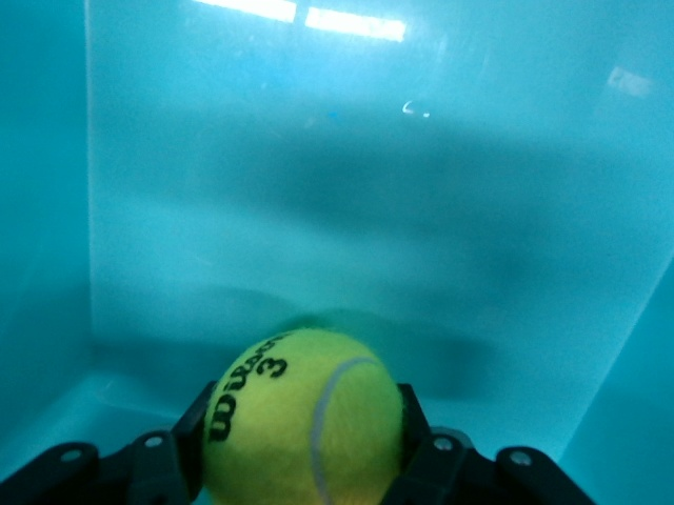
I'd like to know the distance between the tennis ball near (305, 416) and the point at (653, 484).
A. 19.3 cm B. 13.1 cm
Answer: B
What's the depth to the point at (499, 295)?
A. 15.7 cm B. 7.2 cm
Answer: A
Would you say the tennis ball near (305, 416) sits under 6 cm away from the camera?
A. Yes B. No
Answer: B
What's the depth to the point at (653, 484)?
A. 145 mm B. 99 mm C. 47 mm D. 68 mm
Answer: A
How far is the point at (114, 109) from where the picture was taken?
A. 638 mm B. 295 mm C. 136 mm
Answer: C
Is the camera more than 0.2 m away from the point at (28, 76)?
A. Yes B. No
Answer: B
